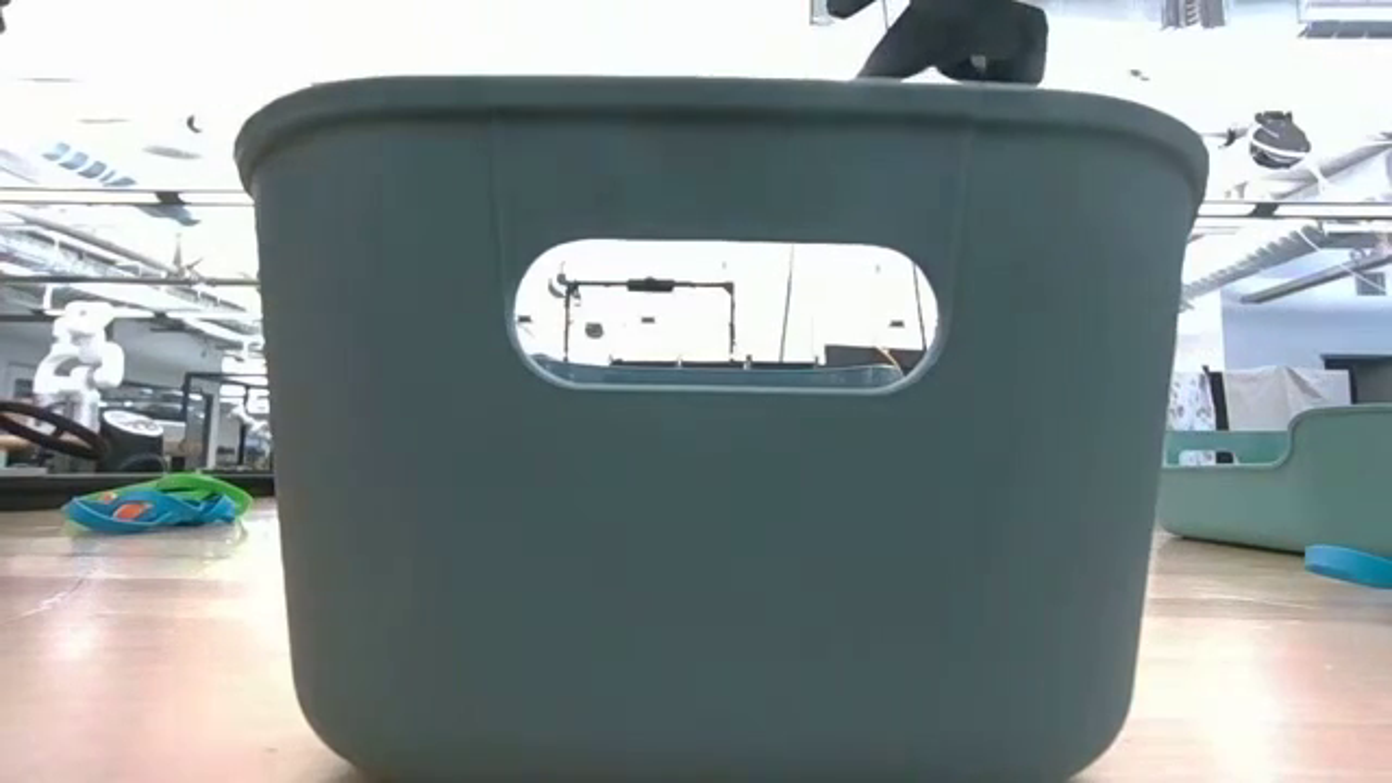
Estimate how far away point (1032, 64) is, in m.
0.350
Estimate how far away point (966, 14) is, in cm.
31.8
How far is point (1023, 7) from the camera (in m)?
0.343
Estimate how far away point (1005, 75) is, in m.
0.372
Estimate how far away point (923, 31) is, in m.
0.321
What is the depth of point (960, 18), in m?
0.318
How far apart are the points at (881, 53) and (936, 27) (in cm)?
2.6
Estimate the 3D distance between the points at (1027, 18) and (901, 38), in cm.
7.3
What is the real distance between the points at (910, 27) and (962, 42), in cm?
2.5
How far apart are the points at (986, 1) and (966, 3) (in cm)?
0.8
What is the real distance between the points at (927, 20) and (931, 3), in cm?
1.2
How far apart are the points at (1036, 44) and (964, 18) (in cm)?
5.1
